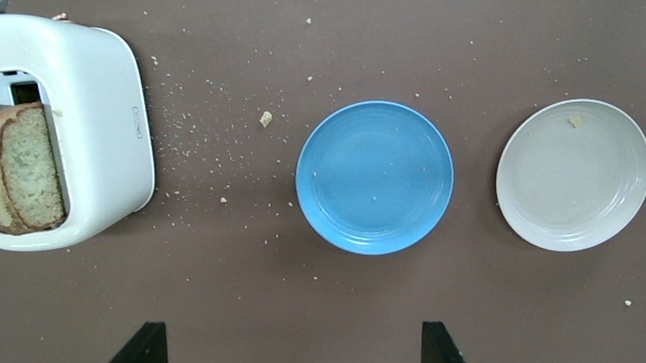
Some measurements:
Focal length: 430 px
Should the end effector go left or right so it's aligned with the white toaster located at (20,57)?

Left

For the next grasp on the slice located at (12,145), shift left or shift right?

Left

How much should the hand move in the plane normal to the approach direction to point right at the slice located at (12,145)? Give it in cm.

Left by 24.1 cm, up by 6.4 cm

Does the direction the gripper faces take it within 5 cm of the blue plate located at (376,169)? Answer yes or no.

No

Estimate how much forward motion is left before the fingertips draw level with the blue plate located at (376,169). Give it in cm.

39.7 cm

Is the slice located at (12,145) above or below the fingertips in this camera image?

Above

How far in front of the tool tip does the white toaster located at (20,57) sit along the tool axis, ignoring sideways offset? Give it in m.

0.228 m

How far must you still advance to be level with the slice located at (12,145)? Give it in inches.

7.4 in

